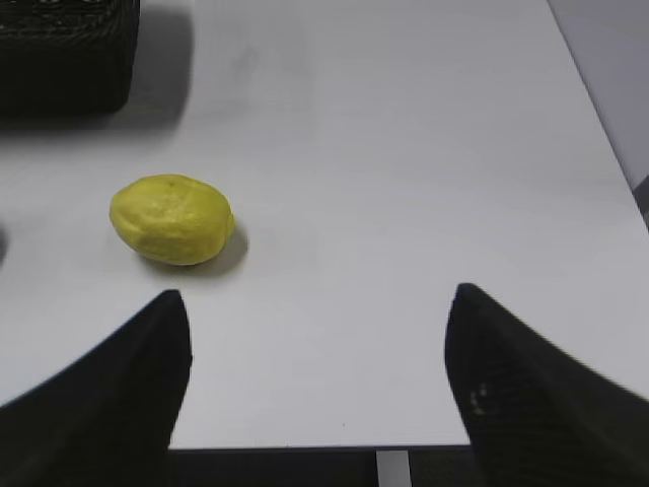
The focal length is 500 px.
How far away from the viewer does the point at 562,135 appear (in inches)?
18.30

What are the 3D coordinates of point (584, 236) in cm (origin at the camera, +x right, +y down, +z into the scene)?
(20.4, 0.9, 39.6)

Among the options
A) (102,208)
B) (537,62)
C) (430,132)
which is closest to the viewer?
(102,208)

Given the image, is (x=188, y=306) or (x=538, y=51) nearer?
(x=188, y=306)

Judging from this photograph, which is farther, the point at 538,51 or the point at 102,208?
the point at 538,51

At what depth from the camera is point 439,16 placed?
0.59 metres

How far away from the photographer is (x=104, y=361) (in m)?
0.09

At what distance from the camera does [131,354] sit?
0.09m

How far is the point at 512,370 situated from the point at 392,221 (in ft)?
1.05

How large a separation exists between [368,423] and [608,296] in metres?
0.20

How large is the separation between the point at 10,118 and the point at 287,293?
0.33 m

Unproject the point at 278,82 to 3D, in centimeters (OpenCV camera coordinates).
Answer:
(-5.0, -14.8, 51.7)

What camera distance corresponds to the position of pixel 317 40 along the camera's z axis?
0.56 meters

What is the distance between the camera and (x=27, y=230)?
40.2 centimetres

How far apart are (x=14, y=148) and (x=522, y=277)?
452mm

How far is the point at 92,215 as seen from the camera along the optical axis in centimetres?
41.2

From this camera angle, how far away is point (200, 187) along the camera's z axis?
0.36 metres

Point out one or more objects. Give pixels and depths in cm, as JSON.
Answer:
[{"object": "lemon", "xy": [171, 219], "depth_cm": 33.7}]
